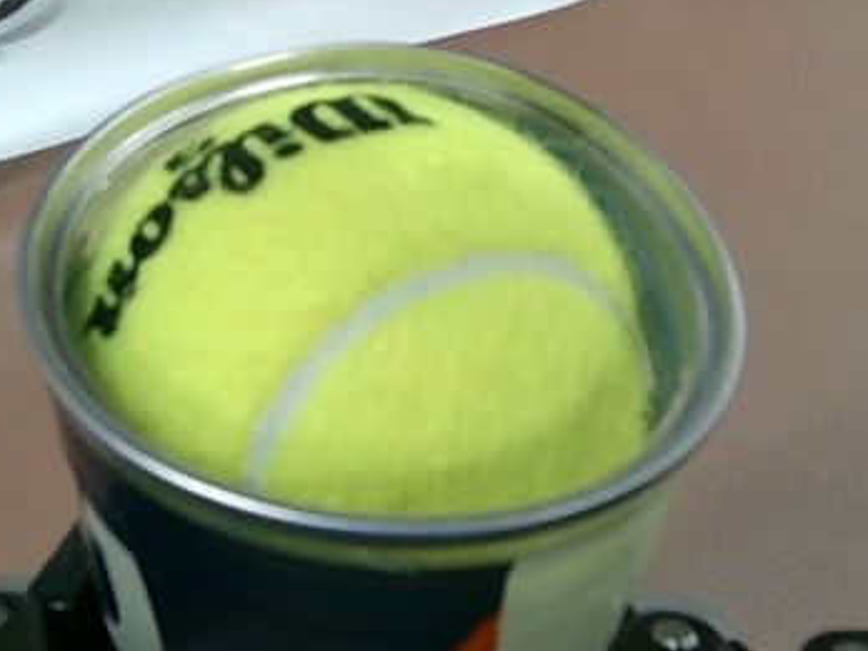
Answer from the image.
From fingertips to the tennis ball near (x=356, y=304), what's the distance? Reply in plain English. The distance separating the tennis ball near (x=356, y=304) from the fingertips is 0.079 meters.
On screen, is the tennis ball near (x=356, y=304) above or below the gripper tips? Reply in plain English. The tennis ball near (x=356, y=304) appears above the gripper tips in the photo.
